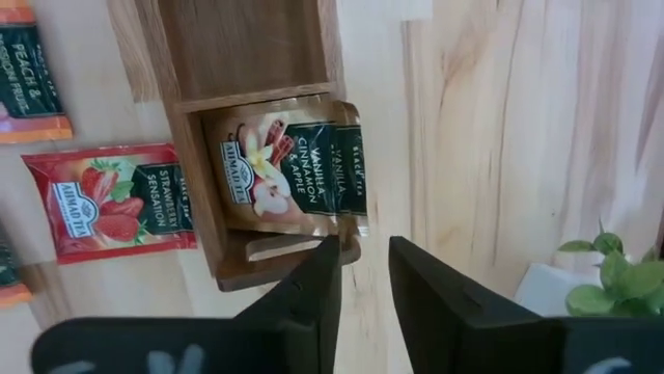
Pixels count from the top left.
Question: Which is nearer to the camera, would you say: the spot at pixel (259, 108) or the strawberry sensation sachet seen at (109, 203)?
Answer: the spot at pixel (259, 108)

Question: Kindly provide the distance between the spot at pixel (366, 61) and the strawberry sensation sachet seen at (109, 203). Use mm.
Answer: 167 millimeters

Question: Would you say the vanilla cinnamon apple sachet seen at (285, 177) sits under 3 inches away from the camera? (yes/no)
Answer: no

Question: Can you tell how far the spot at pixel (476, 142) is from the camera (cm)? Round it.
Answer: 23 centimeters

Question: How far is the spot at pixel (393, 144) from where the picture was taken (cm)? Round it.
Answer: 22 centimeters

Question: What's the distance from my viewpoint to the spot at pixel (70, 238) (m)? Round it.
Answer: 0.19 meters

